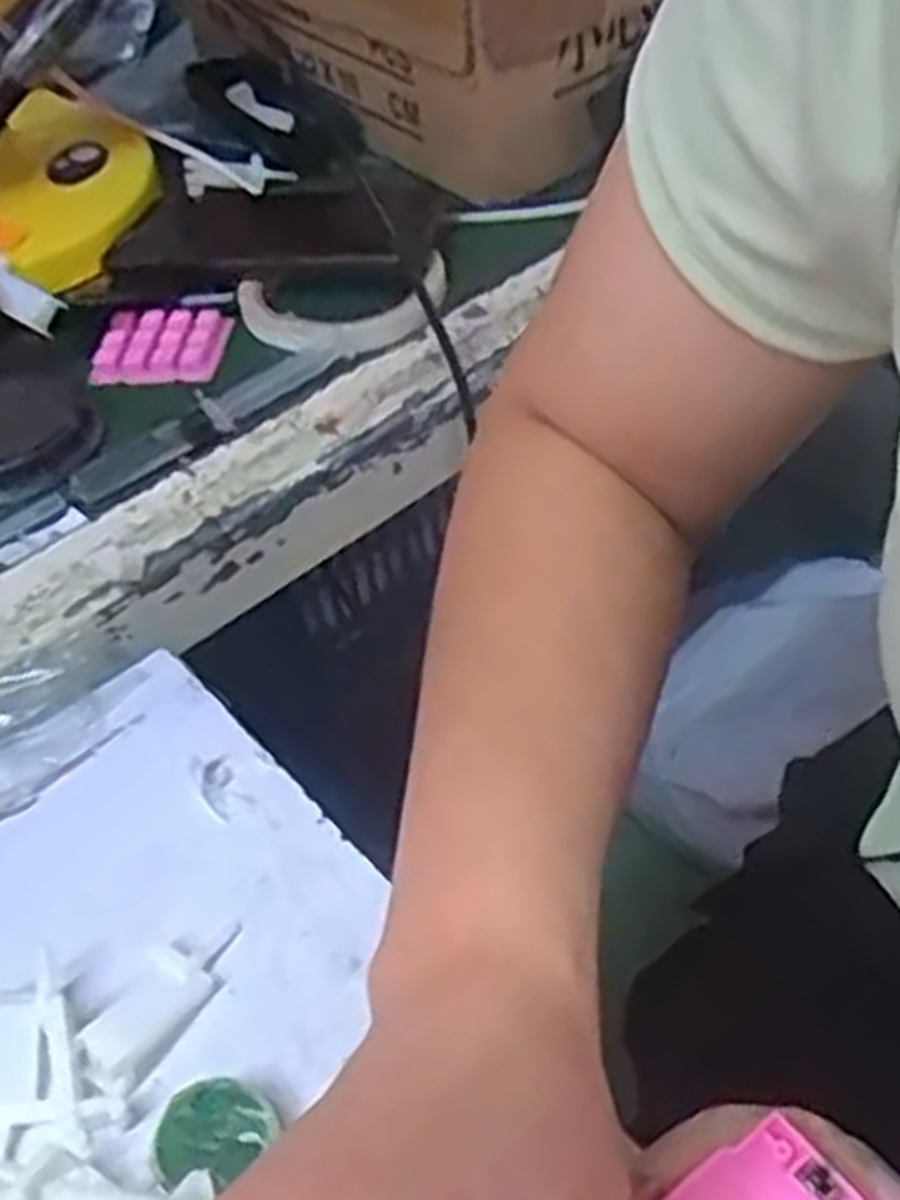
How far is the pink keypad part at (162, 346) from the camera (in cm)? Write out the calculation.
Opposite edges: (96, 348), (228, 345)
Physical span ~ 6.2 cm
Apparent span = sqrt((228 - 96)**2 + (348 - 345)**2) = 132 px
Focal length ~ 1200 px
Distance from the camera = focal length * physical span / apparent span = 1200 * 6.2 / 132 = 56.4 cm
